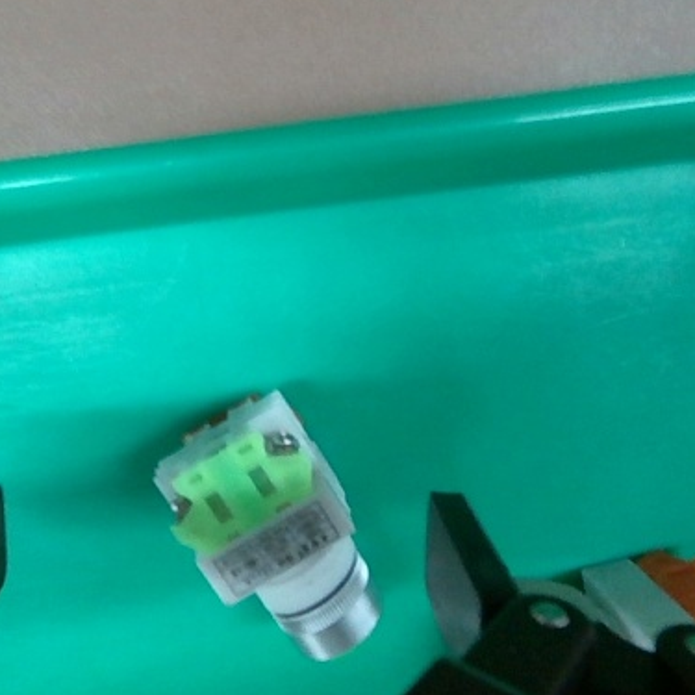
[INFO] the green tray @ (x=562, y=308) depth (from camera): 19.7 cm
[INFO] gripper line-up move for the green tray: Right 9.3 cm and up 4.6 cm
